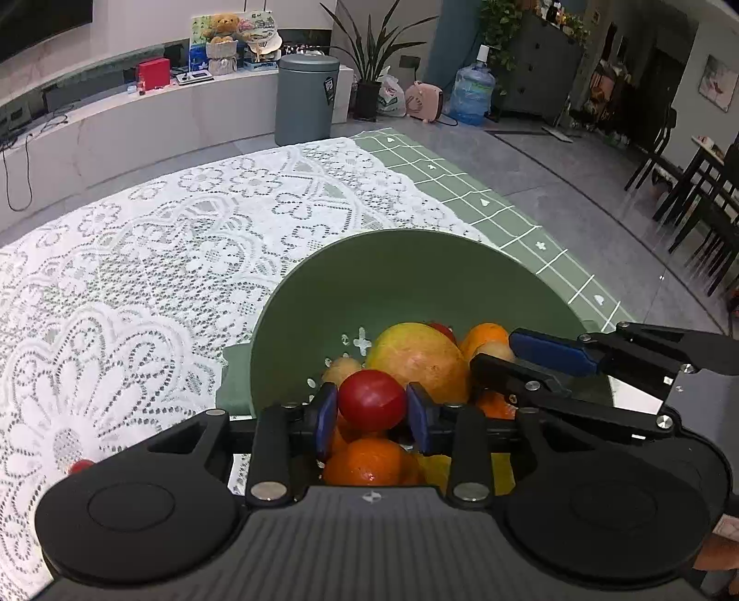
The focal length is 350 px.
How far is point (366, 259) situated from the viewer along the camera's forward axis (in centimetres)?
21.2

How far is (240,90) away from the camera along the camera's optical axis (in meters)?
1.149

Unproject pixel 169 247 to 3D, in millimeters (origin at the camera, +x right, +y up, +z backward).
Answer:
(-194, 59, -287)

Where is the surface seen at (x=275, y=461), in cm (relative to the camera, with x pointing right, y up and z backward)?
(-2.2, -3.5, -7.2)

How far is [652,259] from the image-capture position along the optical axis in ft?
4.535

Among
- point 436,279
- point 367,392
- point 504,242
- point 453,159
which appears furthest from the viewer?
point 453,159

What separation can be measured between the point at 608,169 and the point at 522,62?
1194mm

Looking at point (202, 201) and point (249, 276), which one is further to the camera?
point (202, 201)

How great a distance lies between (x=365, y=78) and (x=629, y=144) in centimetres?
448.3

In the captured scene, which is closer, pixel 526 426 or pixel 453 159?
pixel 526 426

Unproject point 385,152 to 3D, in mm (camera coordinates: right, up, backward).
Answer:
(22, 235, -483)

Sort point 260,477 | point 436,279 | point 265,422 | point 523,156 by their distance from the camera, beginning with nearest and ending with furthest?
point 260,477, point 265,422, point 436,279, point 523,156

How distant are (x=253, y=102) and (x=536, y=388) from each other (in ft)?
5.036

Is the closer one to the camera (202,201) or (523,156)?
(202,201)

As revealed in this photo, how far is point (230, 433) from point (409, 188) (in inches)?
15.23

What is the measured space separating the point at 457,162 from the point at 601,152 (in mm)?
2377

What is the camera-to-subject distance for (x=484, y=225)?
0.393 m

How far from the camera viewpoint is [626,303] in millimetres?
1056

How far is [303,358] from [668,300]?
5.672 feet

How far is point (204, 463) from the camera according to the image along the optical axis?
0.066m

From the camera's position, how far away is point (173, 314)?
0.240 m

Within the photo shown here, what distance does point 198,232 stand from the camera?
0.305m

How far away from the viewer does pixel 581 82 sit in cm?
282.0
